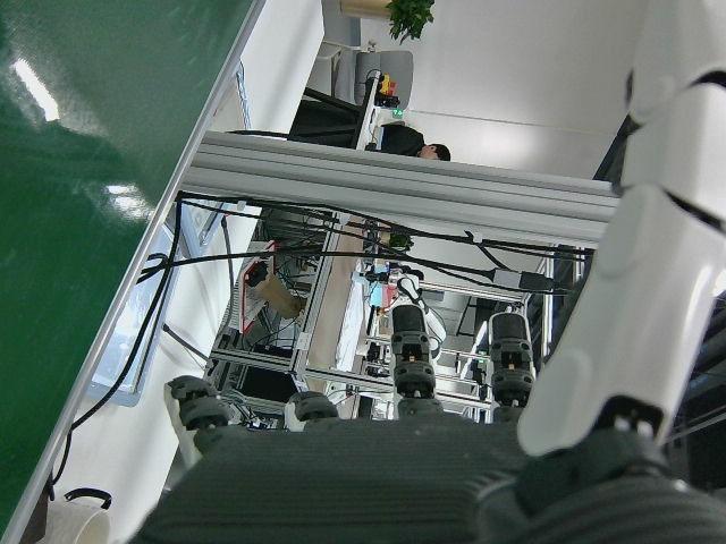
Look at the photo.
What's the depth of the spot at 166,126 in this frame? (in m) Leave out the unit.
0.306
Measure the spot at 166,126 to the spot at 266,482, straight line. (in m) Leave out the unit.
0.270
Are the camera and the spot at 266,482 separated by more than 0.04 meters? Return a boolean.
True
How far off is the spot at 192,286 from whoever took this picture? (in m) Leave out the unit.
0.936
